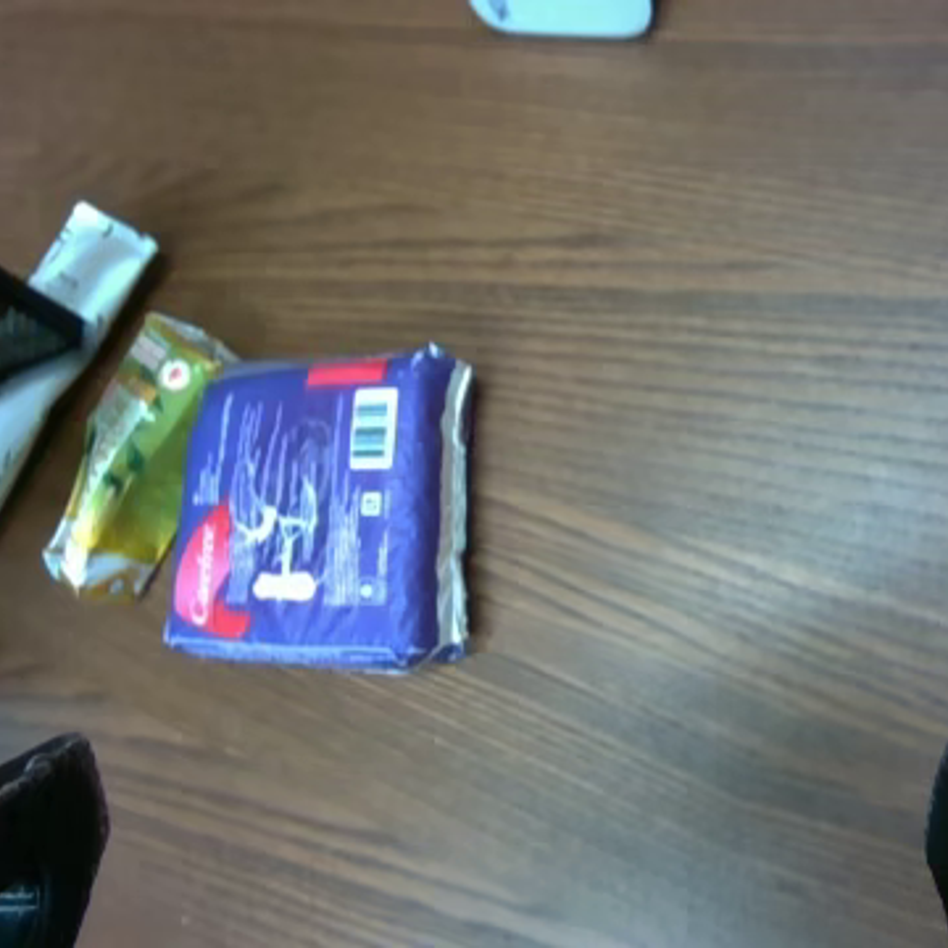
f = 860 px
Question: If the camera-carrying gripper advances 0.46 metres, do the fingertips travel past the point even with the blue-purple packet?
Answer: Yes.

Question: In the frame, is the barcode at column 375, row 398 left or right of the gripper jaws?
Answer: Left.

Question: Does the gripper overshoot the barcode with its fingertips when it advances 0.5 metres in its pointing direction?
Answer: Yes.

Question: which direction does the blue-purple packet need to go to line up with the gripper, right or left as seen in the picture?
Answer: Right.

